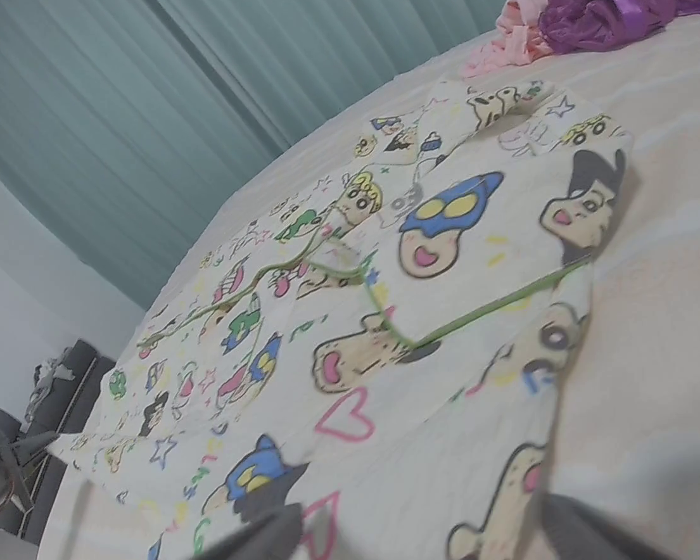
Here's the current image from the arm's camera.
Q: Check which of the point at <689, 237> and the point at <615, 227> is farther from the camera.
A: point at <615, 227>
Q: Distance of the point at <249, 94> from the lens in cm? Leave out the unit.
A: 147.8
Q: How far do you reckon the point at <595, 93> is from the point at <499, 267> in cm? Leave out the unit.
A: 21.7
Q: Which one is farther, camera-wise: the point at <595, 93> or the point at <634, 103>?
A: point at <595, 93>
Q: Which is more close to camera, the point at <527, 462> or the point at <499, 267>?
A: point at <527, 462>
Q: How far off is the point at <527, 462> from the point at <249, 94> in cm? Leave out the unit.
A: 176.6
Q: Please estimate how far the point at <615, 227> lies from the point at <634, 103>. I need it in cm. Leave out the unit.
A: 14.7
